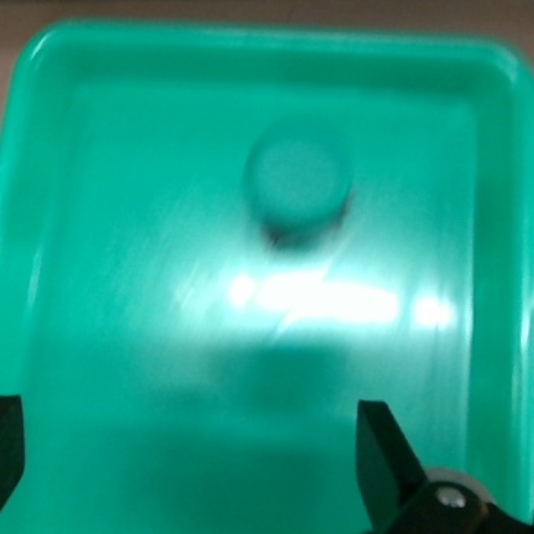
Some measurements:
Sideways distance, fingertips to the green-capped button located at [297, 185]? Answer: right by 3.5 cm
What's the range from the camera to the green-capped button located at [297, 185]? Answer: 20.9 cm
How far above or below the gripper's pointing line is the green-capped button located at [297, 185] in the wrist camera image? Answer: up by 6.2 cm
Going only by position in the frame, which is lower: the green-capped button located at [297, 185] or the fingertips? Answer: the fingertips
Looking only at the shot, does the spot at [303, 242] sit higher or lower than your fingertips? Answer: higher
